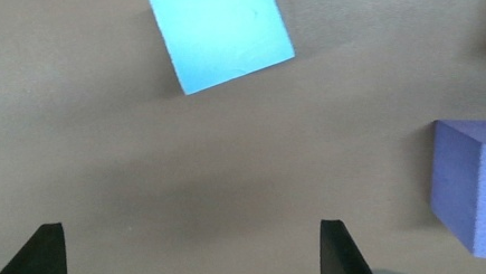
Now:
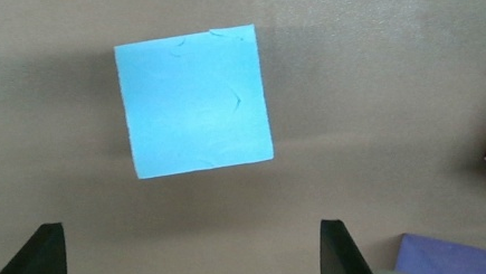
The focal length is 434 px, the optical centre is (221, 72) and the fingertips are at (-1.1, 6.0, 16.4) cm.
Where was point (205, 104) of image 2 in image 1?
[228, 22]
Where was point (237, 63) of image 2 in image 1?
out of view
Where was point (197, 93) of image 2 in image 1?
[220, 14]
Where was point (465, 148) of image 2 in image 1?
[478, 31]
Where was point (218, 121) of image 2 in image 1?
[242, 34]
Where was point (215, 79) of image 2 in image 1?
[232, 0]
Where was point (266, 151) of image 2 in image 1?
[287, 51]
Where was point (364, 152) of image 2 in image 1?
[384, 52]
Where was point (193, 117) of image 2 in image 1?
[221, 35]
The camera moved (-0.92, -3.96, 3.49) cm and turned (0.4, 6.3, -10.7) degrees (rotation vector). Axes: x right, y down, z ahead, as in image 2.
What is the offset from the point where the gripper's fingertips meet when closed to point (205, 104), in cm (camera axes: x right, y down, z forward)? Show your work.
In image 1: (228, 22)
Lens distortion: small
Corrected for the turn = (228, 22) rotated by (-0.4, -6.3, 10.7) degrees = (189, 23)
Disparity in y = 23 - 104 = -81 px
Pixels from centre = 23 - 72 = -49 px
Depth = (focal length × move down - pixels from centre × move ahead) / disparity = (434 × (-3.96) - (-49) × 3.49) / (-81) = (-1718.64 - (-171.01)) / (-81) = -1547.63 / (-81) = 19.1 cm
Right of the camera = (x - centre x) × depth / focal length = (205 - 221) × 19.1 / 434 = -0.7 cm
Down from the camera = (y - centre y) × depth / focal length = (104 - 72) × 19.1 / 434 = 1.4 cm
From the fingertips = (right, down, depth) - fingertips = (-0.7, 1.4, 19.1) - (-1.1, 6.0, 16.4) = (0.4, -4.6, 2.7) cm
Between the fingers? no
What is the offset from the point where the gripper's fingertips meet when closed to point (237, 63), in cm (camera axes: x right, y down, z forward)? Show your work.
In image 1: out of view, so can't triangulate
Depth ≈ 18.8 cm
Right of the camera = (x - centre x) × depth / focal length = (237 - 221) × 18.8 / 434 = 0.7 cm
Down from the camera = (y - centre y) × depth / focal length = (63 - 72) × 18.8 / 434 = -0.4 cm
From the fingertips = (right, down, depth) - fingertips = (0.7, -0.4, 18.8) - (-1.1, 6.0, 16.4) = (1.8, -6.4, 2.4) cm
Between the fingers? no
